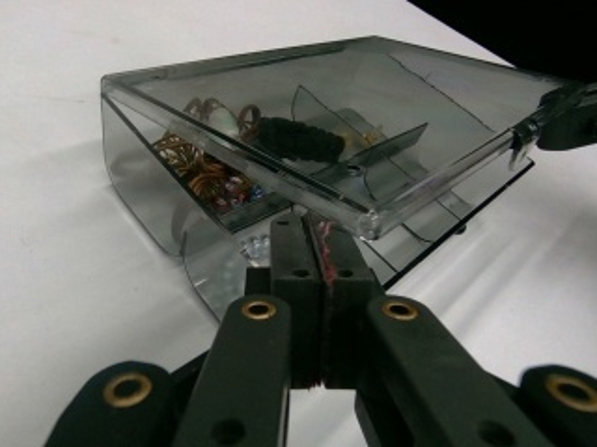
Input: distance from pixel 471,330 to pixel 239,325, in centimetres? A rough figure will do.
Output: 16
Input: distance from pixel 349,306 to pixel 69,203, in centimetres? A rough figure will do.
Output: 14
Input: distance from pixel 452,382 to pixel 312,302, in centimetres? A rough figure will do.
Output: 3
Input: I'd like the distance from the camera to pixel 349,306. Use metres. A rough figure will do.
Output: 0.08
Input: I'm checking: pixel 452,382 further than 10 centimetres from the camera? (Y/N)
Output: N
